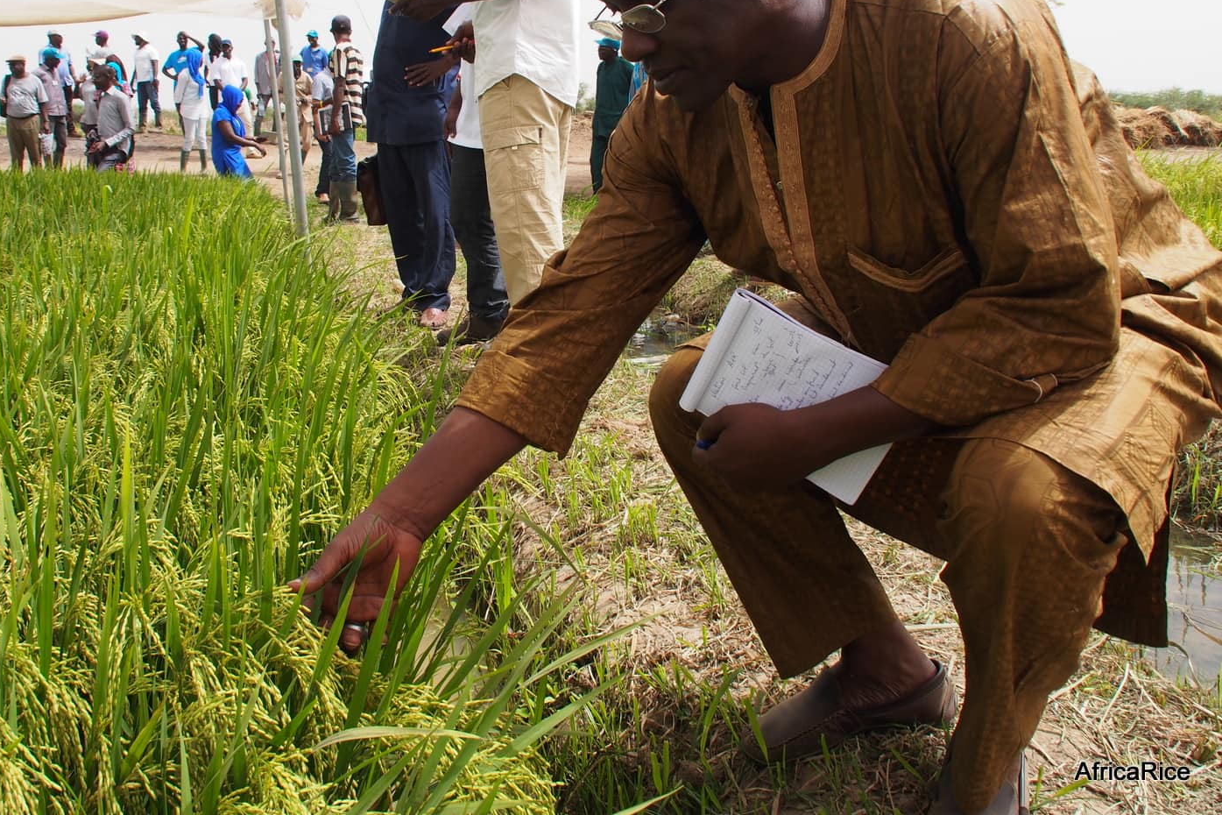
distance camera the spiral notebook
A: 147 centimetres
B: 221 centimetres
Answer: A
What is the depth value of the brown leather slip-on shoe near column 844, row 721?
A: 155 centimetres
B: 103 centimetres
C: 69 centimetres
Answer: A
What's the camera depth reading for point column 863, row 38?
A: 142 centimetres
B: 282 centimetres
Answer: A
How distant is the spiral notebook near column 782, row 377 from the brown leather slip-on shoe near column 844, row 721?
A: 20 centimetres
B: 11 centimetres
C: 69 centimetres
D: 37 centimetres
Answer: D
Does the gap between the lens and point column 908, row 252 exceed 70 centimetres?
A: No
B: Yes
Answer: B
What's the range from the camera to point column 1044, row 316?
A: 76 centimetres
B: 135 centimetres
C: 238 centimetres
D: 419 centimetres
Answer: B
